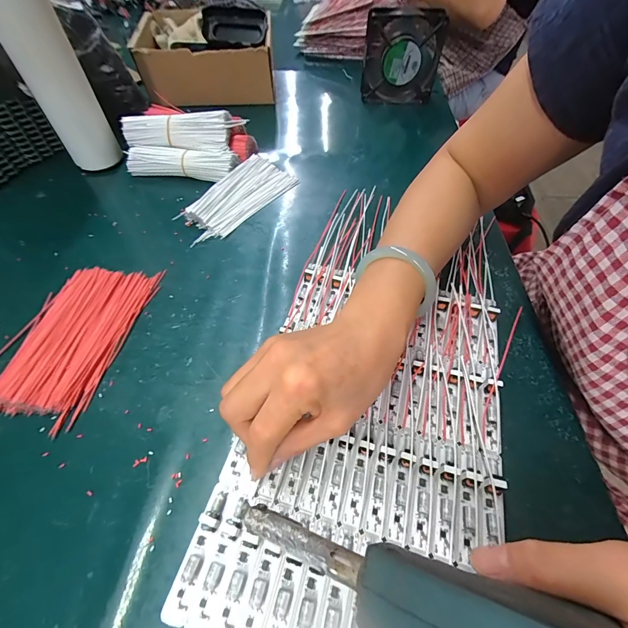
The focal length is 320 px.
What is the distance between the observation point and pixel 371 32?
509mm

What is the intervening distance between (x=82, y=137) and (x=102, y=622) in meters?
0.531

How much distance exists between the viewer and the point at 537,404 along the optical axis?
26.6cm

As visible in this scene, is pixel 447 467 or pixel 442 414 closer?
pixel 447 467

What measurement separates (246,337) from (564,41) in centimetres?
31.5

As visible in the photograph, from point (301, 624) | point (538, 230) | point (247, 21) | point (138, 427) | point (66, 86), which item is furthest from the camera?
point (538, 230)

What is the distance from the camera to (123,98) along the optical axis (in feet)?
1.591

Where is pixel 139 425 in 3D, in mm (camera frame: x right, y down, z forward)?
(-137, 88, 254)

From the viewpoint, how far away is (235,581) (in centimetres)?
19.4

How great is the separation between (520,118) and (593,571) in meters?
0.285

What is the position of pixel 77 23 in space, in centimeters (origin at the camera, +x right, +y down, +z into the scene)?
(-28.4, -34.8, 38.9)

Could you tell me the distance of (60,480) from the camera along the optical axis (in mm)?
230

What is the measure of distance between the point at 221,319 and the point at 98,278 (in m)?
0.132

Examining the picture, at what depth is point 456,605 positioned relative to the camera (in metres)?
0.100

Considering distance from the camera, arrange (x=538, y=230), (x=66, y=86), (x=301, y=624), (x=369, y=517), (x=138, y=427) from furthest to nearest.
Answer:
(x=538, y=230), (x=66, y=86), (x=138, y=427), (x=369, y=517), (x=301, y=624)

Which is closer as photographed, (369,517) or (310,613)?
(310,613)

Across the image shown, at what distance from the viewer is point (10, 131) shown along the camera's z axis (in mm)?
414

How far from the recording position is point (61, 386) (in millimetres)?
262

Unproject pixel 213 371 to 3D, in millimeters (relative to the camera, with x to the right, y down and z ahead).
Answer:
(-89, 50, 285)

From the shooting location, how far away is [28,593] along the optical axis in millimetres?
196

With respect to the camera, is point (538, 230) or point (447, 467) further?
point (538, 230)

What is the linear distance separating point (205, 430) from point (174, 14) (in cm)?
68.8

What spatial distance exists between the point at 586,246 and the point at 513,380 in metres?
0.127
